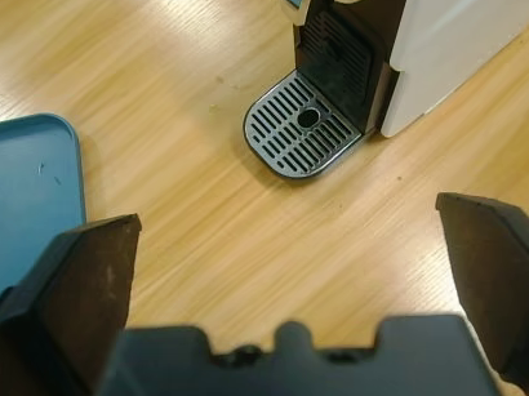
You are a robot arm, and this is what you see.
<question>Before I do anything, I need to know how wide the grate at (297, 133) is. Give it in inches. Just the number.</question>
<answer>3.3</answer>
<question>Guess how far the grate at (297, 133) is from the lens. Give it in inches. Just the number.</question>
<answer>12.4</answer>
